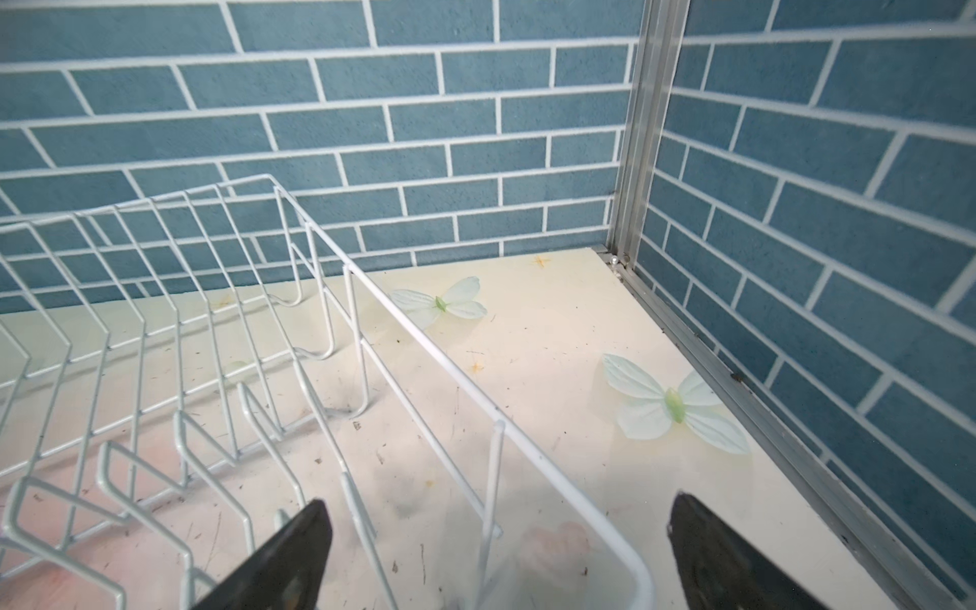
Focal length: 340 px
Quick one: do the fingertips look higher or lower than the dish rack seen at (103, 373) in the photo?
lower
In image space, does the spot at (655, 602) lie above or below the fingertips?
below
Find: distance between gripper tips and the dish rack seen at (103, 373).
16.4in
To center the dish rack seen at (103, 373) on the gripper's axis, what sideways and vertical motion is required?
13.9in to the left; 3.7in down
